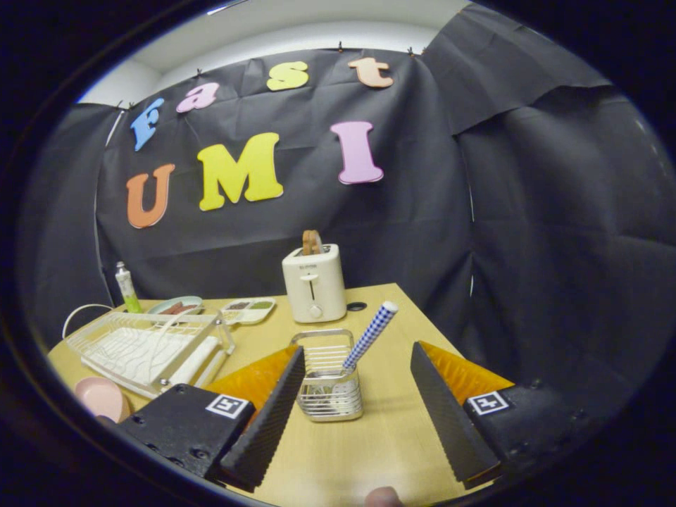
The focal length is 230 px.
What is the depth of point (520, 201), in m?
0.550
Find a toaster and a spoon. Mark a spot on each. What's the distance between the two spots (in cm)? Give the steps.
Toaster: pixel (314, 283), depth ≈ 45.9 cm
Spoon: pixel (370, 334), depth ≈ 19.0 cm
Difference in the image plane ≈ 10.3 cm
Depth difference = 45.9 - 19.0 = 26.9 cm
Total distance = sqrt(difference in the image plane^2 + depth difference^2) = sqrt(10.3^2 + 26.9^2) = 28.8 cm
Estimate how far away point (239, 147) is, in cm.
68.6
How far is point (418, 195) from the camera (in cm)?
82.4
